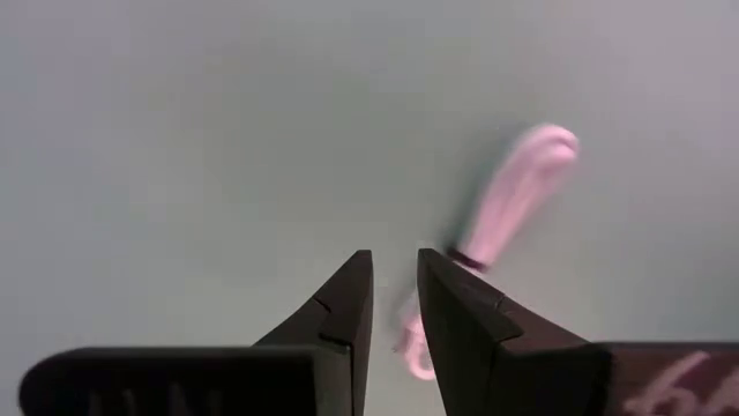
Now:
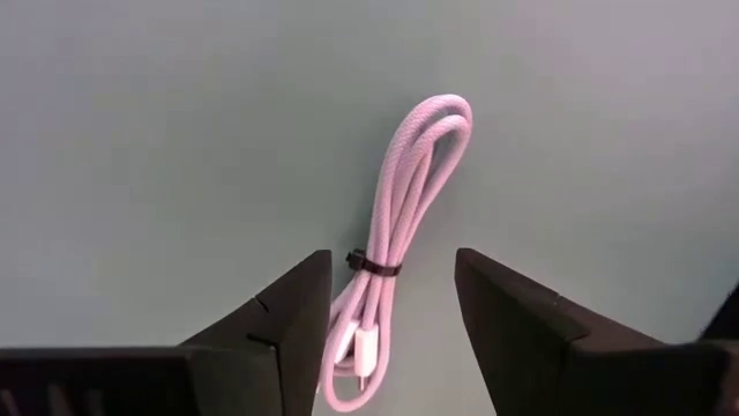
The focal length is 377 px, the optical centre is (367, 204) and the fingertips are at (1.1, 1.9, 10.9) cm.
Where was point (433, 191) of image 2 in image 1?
[532, 205]
